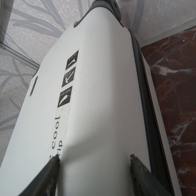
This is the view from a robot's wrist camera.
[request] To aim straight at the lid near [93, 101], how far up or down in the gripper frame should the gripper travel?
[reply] Up: 38 millimeters.
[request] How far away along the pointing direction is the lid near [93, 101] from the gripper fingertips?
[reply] 31 millimeters.
